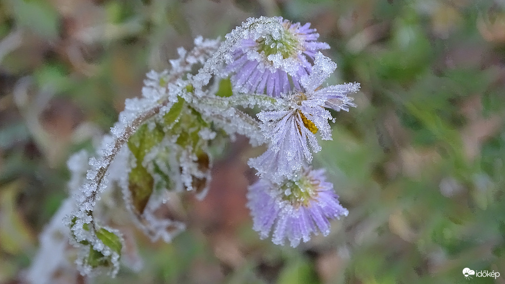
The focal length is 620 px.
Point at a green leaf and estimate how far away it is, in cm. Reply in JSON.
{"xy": [140, 187], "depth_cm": 15.5}
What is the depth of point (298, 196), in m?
0.146
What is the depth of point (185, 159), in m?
0.152
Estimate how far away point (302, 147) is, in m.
0.132
